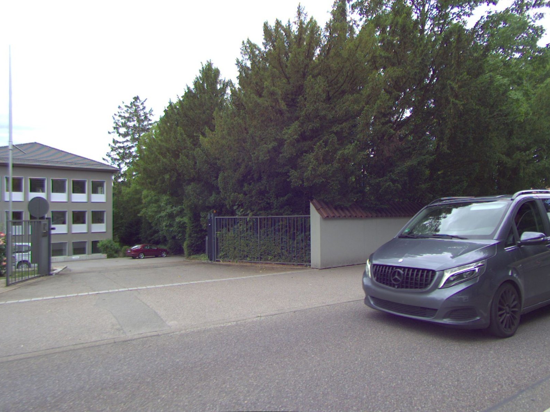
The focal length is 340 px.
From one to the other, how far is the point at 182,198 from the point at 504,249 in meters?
12.1

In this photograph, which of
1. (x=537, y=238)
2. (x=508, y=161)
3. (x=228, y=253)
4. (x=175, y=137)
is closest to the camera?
(x=537, y=238)

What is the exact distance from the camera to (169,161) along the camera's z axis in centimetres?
1461

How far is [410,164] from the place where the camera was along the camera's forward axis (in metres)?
10.5

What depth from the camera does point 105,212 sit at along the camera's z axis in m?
41.2

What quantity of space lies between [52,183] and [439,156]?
145 ft

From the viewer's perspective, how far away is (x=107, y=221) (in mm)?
41272

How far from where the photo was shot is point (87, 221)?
3990cm

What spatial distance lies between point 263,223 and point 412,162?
5.21 meters

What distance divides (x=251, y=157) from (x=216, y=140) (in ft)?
6.16

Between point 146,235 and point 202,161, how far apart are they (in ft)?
151

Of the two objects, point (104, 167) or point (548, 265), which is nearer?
point (548, 265)

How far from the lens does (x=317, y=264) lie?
9942 mm

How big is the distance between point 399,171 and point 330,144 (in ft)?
9.48

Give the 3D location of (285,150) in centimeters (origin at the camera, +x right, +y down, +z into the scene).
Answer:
(28, -147, 940)

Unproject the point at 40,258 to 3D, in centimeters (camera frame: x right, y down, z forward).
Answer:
(-685, 147, 961)

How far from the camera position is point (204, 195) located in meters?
14.7

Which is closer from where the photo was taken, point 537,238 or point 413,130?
point 537,238

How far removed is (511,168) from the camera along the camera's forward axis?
72.1 feet

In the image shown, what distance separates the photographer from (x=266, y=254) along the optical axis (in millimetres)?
11411

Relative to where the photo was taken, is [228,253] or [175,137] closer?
[228,253]

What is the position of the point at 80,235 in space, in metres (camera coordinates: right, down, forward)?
(-23.12, 3.34, 39.48)

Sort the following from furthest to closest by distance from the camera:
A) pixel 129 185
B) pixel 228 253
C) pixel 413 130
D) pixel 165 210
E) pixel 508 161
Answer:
pixel 129 185, pixel 165 210, pixel 508 161, pixel 228 253, pixel 413 130
